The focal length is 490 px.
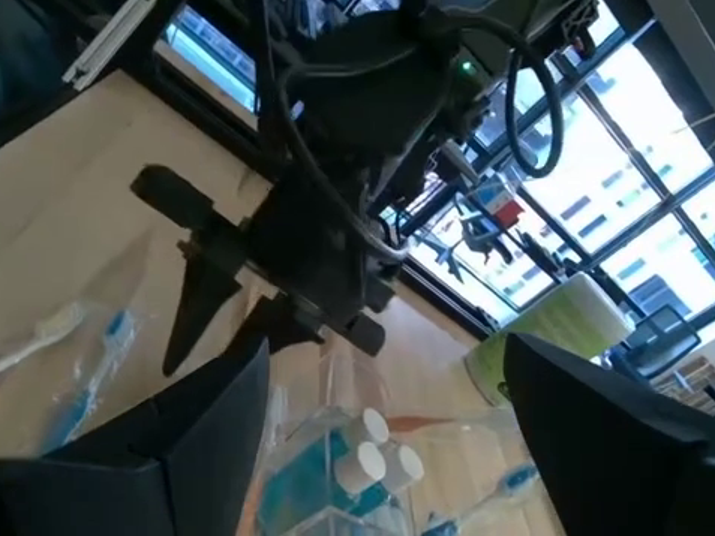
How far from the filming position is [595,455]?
0.075 metres

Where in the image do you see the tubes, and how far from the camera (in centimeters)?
(361, 455), 26.5 centimeters

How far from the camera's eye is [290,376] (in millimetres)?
418

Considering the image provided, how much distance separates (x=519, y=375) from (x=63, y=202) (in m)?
0.369

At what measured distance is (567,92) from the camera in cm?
360.1

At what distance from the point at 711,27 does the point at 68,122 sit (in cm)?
407.6

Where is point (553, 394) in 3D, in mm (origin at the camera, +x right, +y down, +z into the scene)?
(35, 22, 86)

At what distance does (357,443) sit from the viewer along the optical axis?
0.274 meters

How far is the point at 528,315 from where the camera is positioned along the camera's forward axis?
2.247ft

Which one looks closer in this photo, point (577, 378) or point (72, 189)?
point (577, 378)

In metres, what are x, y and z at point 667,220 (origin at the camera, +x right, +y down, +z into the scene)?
(2.484, -0.378, 3.909)

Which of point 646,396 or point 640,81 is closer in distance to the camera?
point 646,396

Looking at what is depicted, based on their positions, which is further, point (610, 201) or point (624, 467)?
point (610, 201)

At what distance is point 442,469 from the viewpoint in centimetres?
49.6

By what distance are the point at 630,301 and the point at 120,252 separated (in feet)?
15.051

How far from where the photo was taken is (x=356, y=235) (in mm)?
238

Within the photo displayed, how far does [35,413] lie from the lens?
246 mm

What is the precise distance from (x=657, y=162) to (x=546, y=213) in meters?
0.877
